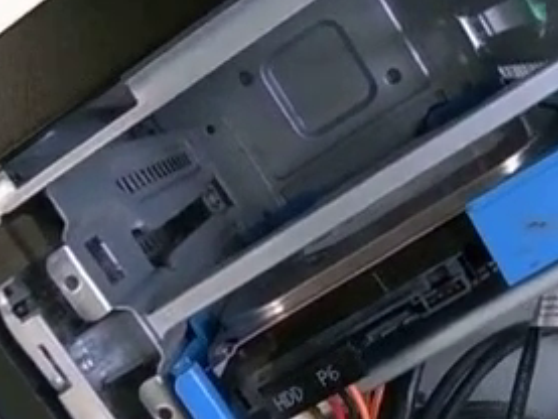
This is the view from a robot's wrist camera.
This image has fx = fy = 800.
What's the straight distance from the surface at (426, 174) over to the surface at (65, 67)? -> Close to 3.1 in.
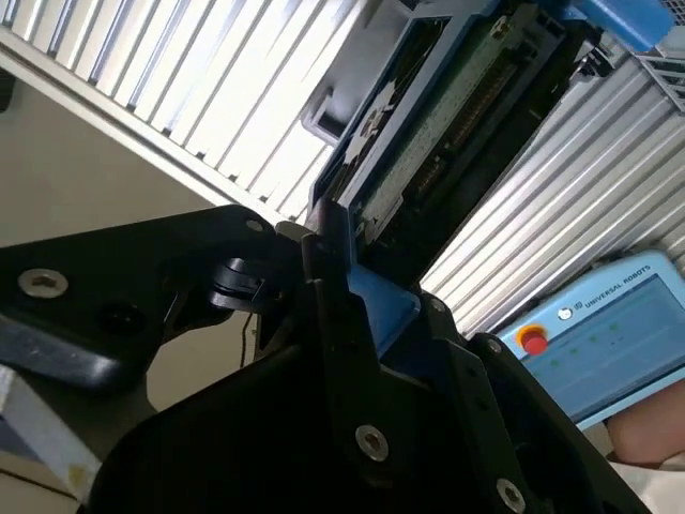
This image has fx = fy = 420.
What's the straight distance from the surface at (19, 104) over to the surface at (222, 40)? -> Close to 46.4 in.
